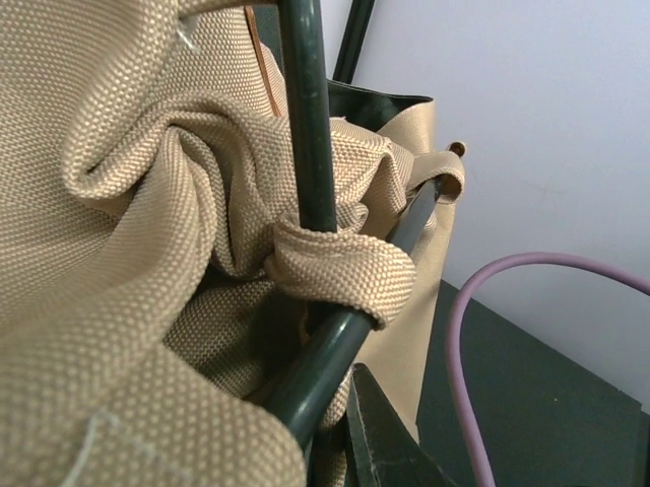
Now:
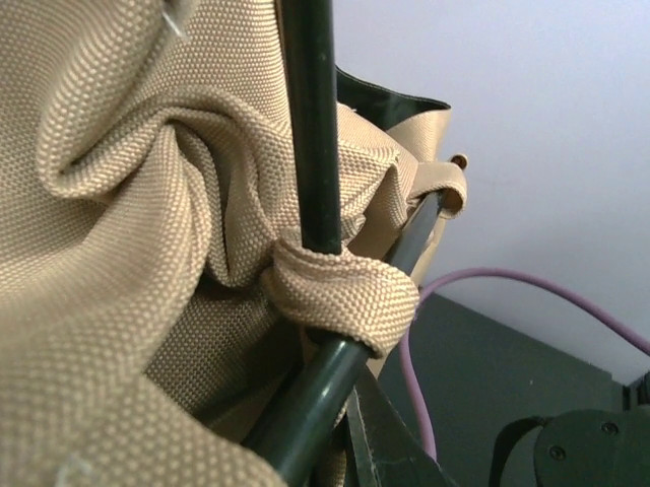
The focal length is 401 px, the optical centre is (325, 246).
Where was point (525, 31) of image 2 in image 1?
[608, 30]
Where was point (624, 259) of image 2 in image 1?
out of view
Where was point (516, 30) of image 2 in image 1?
[598, 28]
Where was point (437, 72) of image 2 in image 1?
[502, 65]
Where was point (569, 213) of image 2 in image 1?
[622, 231]
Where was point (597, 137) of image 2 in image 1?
out of view
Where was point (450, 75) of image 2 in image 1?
[516, 70]
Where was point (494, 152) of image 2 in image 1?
[550, 157]
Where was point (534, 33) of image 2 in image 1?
[618, 33]
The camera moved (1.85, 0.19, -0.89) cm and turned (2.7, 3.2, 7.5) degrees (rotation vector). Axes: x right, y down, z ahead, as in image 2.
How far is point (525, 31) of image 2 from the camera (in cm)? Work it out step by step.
In image 1: (608, 30)
Lens distortion: small
Without the rotation = (608, 30) rotated by (-2.7, -3.2, -7.5) degrees = (542, 29)
Shift in x = 542 - 525 = 17 px
Pixels from centre = 542 - 325 = 217 px
Depth = (focal length · move right - pixels from centre · move ahead) / shift = (401 · 1.85 - 217 · (-0.89)) / 17 = (741.85 - (-193.13)) / 17 = 934.98 / 17 = 55.0 cm
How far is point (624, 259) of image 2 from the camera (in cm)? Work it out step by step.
In image 1: out of view, so can't triangulate
Estimated depth ≈ 56.2 cm
